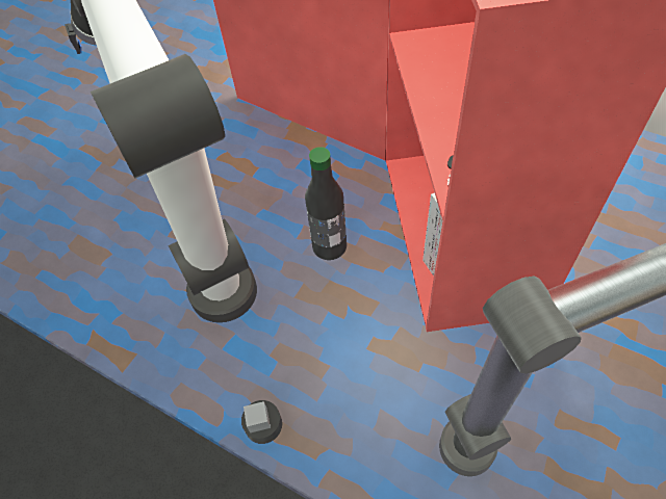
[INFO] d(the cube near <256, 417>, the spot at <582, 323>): 47.4 centimetres
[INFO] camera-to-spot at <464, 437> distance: 73.4 centimetres
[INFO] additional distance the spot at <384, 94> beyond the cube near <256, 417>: 18.0 centimetres
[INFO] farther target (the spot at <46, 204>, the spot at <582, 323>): the spot at <46, 204>
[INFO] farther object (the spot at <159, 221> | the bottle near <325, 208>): the spot at <159, 221>
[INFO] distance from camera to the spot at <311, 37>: 100.4 centimetres
